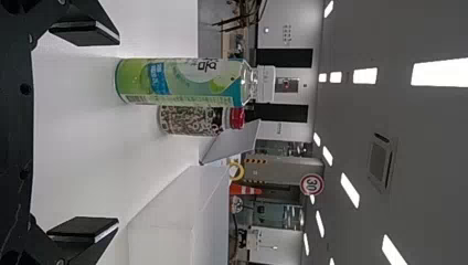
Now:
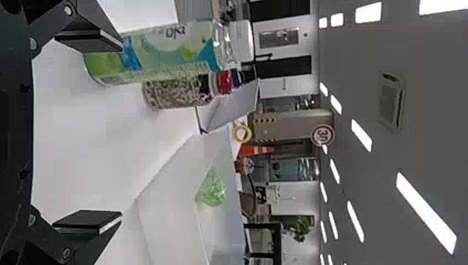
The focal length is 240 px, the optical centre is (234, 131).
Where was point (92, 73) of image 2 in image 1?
[119, 90]
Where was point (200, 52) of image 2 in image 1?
[227, 88]
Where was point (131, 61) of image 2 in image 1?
[160, 85]
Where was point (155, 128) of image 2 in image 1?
[160, 152]
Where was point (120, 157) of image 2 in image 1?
[124, 175]
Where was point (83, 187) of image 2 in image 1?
[84, 200]
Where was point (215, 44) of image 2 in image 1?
[242, 83]
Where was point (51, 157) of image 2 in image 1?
[64, 164]
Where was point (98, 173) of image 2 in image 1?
[101, 189]
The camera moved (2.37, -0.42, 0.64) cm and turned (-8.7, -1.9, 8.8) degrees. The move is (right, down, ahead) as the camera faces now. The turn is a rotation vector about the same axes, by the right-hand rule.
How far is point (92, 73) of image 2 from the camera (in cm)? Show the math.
Same point in image 1: (119, 90)
Lens distortion: small
Without the rotation = (119, 90) rotated by (8.7, 1.9, -8.8) degrees = (117, 70)
Shift in x = 117 - 92 = 25 px
Pixels from centre = 117 - 234 = -117 px
Depth = (focal length * move right - pixels from centre * move ahead) / shift = (240 * 2.37 - (-117) * 0.64) / 25 = (568.8 - (-74.88)) / 25 = 643.68 / 25 = 25.7 cm
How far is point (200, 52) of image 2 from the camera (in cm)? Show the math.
Same point in image 1: (227, 88)
Lens distortion: small
Without the rotation = (227, 88) rotated by (8.7, 1.9, -8.8) degrees = (225, 50)
Shift in x = 225 - 200 = 25 px
Pixels from centre = 225 - 234 = -9 px
Depth = (focal length * move right - pixels from centre * move ahead) / shift = (240 * 2.37 - (-9) * 0.64) / 25 = (568.8 - (-5.76)) / 25 = 574.56 / 25 = 23.0 cm
